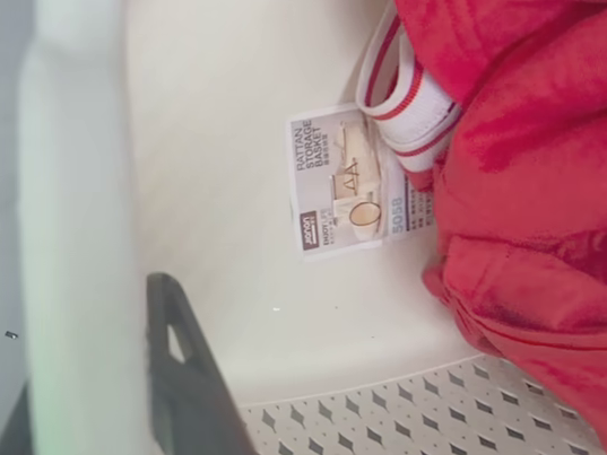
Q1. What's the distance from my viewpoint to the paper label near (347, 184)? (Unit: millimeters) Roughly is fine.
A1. 254 millimetres

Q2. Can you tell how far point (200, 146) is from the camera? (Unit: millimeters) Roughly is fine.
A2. 228 millimetres

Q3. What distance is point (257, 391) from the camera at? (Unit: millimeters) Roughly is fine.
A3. 254 millimetres

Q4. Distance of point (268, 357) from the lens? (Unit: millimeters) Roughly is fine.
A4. 257 millimetres

